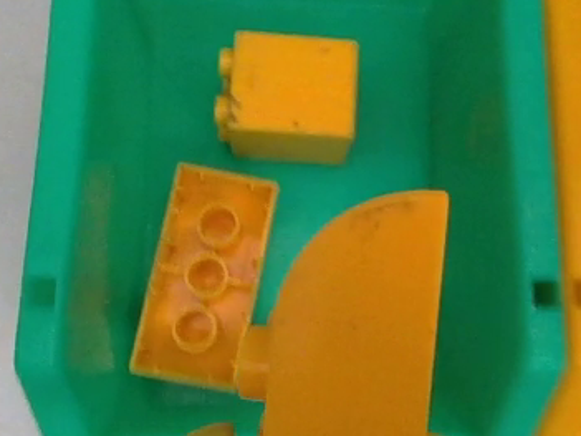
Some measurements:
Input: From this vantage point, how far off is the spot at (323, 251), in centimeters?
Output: 7.4 cm
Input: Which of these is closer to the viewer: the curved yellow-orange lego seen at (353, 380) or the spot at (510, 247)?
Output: the curved yellow-orange lego seen at (353, 380)
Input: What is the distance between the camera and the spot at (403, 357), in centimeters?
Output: 7.3 cm
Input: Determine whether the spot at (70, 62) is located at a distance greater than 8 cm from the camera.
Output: yep
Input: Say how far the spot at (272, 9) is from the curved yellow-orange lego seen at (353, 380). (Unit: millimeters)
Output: 188 mm
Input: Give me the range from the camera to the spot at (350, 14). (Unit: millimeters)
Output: 237 mm
